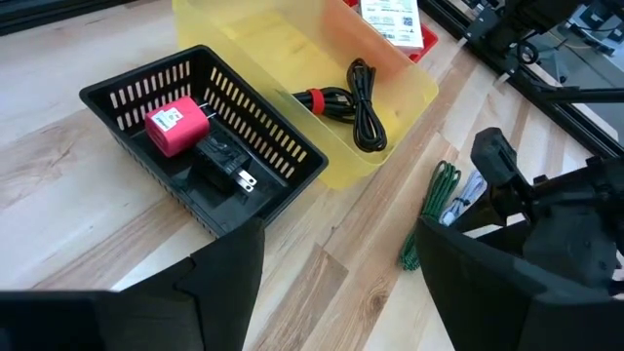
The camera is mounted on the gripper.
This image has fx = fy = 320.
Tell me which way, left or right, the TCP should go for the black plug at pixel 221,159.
left
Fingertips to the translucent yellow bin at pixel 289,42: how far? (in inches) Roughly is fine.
14
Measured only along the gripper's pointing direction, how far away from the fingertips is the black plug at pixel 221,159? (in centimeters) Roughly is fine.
15
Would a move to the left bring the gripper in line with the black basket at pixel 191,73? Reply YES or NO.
YES.
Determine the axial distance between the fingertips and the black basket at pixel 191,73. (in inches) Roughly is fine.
8
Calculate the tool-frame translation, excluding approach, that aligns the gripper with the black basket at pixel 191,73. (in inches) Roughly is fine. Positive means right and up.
(-5, 2)
